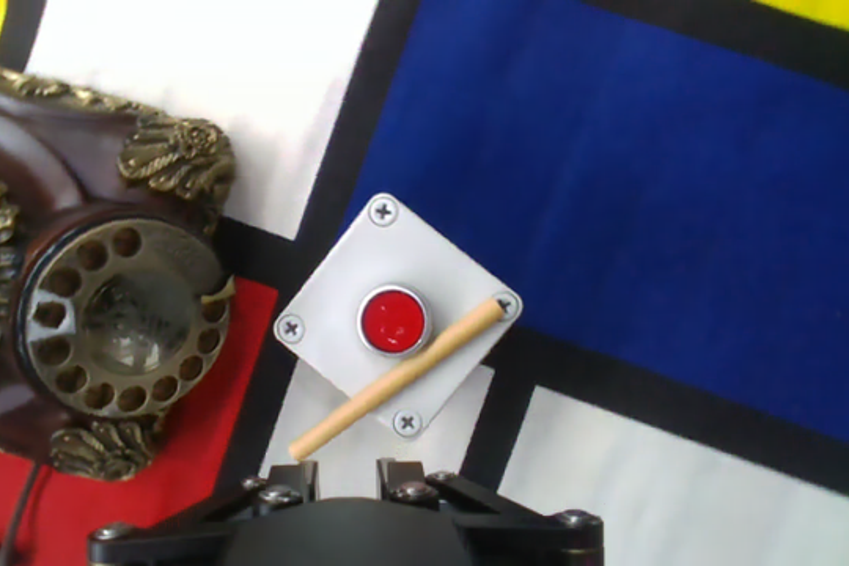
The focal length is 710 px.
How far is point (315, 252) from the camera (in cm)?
36.5
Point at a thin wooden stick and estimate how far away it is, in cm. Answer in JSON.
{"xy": [481, 319], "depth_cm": 27.1}
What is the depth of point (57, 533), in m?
0.386
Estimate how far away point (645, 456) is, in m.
0.351
